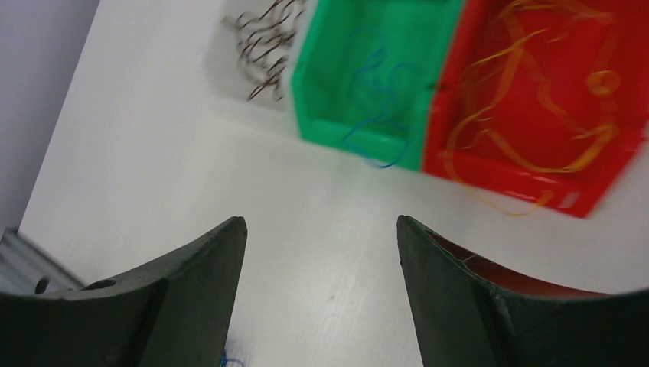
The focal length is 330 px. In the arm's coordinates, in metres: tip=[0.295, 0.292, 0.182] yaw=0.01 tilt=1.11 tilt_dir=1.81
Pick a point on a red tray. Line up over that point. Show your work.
Red tray: pixel (535, 130)
Spot straight below the gripper: (397, 232)
Error right in the picture ≈ 0.118 m
Error up in the picture ≈ 0.083 m
Picture right, in the arm's axes = (cos(yaw), sin(yaw)) = (cos(0.01), sin(0.01)) = (1.000, 0.010)
Picture up, in the arm's axes = (-sin(yaw), cos(yaw)) = (-0.010, 1.000)
Move = error right × picture right + error up × picture up = 0.118 × (1.000, 0.010) + 0.083 × (-0.010, 1.000) = (0.117, 0.084) m
Target = tip + move = (0.295, 0.292) + (0.117, 0.084) = (0.412, 0.376) m
Length of the move = √(0.117² + 0.084²) = 0.144 m
Lined up before moving (within 0.02 m)? 0.144 ≥ 0.02, so no
